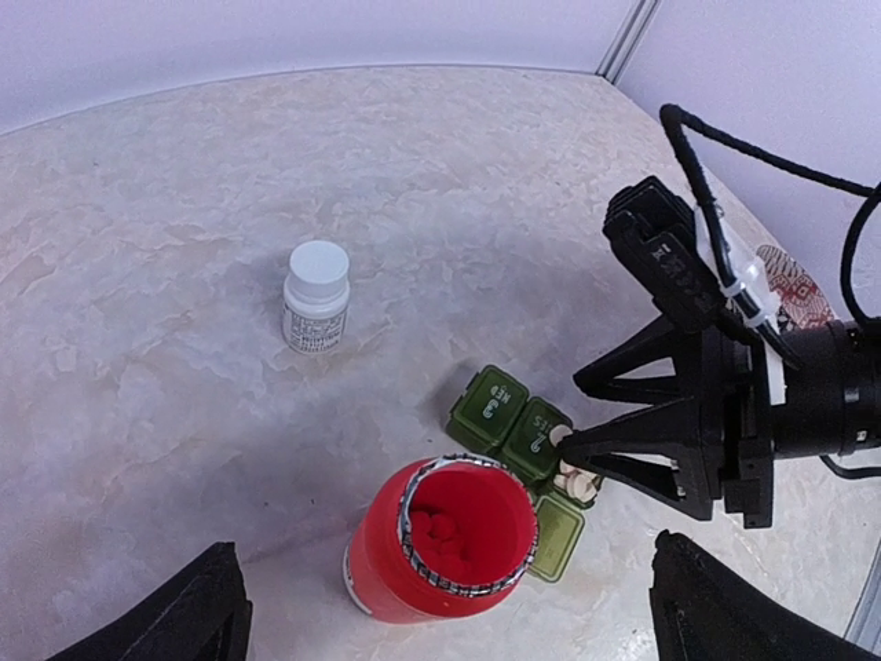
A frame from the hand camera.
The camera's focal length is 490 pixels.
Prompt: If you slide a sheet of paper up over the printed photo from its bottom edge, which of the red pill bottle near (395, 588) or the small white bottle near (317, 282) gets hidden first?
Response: the red pill bottle

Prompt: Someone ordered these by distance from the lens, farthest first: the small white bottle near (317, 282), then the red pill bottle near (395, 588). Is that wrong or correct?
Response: correct

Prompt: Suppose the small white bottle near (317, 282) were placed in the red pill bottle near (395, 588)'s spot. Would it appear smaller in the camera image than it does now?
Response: no

